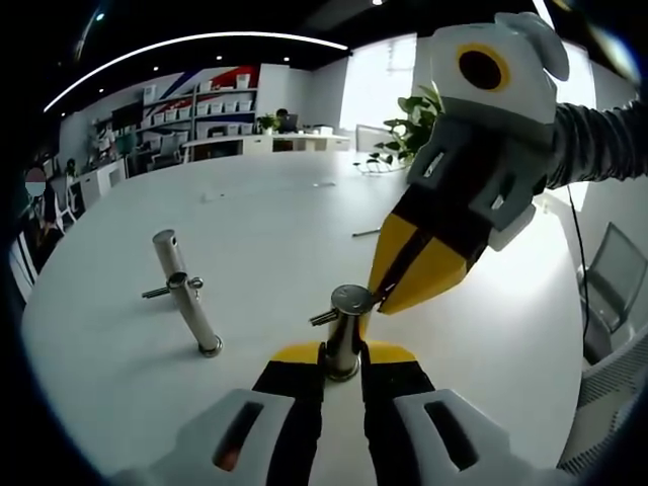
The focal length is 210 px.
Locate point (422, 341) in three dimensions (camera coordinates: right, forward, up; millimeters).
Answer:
(67, 149, -75)

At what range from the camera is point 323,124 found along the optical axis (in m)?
4.37

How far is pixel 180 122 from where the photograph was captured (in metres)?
3.17

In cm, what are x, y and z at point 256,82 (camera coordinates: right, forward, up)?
(-190.8, 367.7, 388.1)

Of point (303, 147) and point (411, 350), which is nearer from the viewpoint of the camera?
point (411, 350)

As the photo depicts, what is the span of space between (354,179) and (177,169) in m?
0.68

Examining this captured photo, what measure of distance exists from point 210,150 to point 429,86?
426.5cm

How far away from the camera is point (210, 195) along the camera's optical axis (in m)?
0.37

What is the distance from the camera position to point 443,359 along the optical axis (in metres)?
0.13

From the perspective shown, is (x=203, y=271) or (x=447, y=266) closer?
(x=447, y=266)

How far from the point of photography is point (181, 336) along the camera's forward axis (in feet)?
0.40

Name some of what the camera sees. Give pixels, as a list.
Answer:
- cotter pin [325, 316]

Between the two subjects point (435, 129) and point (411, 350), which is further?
point (411, 350)

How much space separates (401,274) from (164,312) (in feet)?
0.62

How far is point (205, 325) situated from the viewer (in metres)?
0.11

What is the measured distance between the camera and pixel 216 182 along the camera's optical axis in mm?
451

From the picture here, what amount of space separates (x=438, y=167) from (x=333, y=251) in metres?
0.16

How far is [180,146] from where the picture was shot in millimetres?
3310
